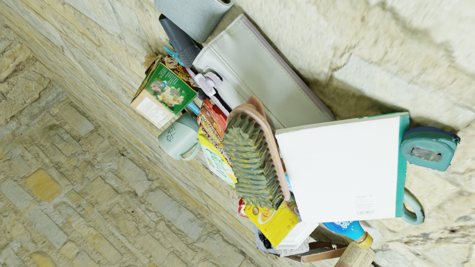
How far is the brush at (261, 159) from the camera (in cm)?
43.3
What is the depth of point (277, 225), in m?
0.616
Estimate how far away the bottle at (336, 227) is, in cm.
64.2
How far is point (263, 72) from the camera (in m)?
0.453
